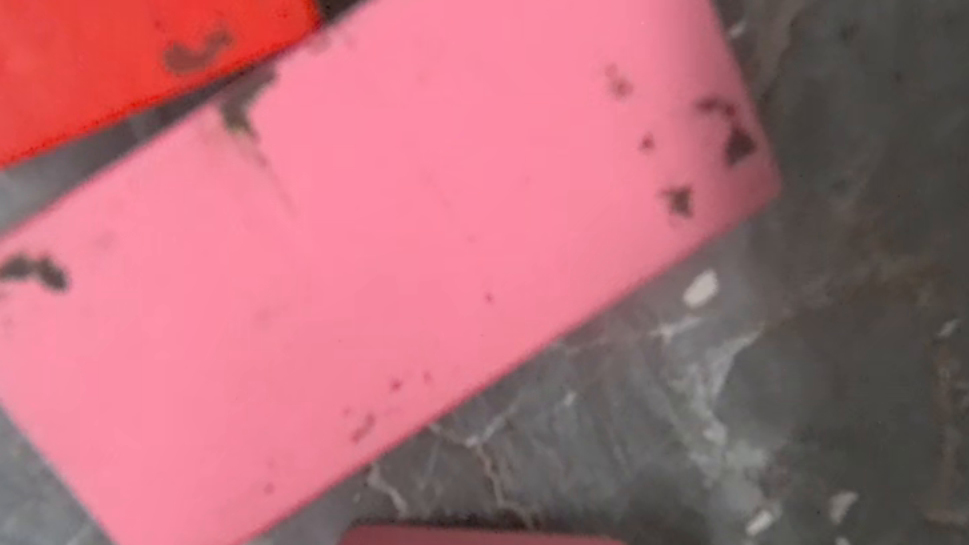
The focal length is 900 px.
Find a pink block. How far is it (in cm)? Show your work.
Location: (503, 145)
Edges: (37, 446), (712, 7)
Span in the image = √((712 - 37)² + (446 - 7)²) = 805 px
True span ≈ 6.1 cm
Distance = focal length × true span / span in the image = 900 × 6.1 / 805 = 6.8 cm
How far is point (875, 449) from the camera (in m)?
0.10
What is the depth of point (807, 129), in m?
0.09
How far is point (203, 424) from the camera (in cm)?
7.3
